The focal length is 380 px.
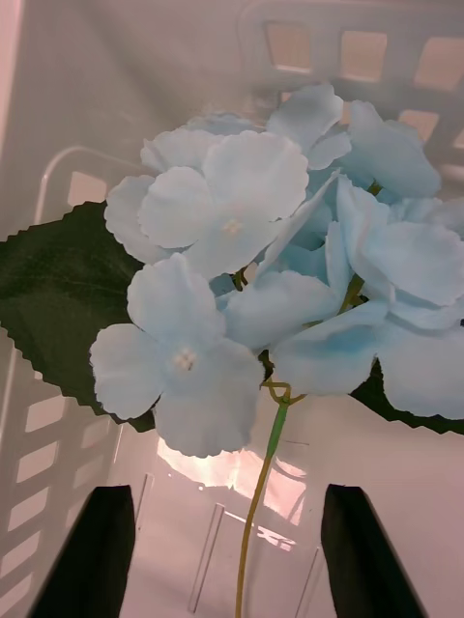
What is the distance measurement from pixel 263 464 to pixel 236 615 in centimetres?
9.7

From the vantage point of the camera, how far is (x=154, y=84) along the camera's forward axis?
15.9cm

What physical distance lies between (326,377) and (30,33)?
14.1 cm

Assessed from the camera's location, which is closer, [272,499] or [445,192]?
[445,192]

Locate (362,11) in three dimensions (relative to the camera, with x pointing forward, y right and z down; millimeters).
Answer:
(104, 37, -83)

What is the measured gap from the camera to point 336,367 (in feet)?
0.326

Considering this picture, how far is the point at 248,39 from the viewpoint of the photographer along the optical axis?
12.6 centimetres

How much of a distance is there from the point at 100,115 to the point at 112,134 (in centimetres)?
1.1

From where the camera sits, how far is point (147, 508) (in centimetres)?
23.8

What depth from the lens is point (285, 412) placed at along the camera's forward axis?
0.683 feet

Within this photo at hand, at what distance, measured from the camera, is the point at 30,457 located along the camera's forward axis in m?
0.176

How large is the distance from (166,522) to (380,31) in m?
0.263

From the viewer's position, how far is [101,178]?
17.2 centimetres

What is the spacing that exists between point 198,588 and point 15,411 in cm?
16.6

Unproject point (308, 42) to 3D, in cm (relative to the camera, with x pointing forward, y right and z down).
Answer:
(12.0, 2.5, -8.6)

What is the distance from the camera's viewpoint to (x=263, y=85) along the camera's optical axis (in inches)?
5.82

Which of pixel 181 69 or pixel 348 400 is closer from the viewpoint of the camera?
pixel 181 69

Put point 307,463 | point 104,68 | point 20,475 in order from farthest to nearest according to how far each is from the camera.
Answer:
point 307,463 → point 20,475 → point 104,68

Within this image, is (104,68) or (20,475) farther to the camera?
(20,475)

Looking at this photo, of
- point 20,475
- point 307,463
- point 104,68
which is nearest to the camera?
point 104,68

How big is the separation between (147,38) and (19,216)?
0.269ft

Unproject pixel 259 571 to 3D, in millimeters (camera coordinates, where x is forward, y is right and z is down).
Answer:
(221, 17, 155)

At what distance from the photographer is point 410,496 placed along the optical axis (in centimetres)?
19.4
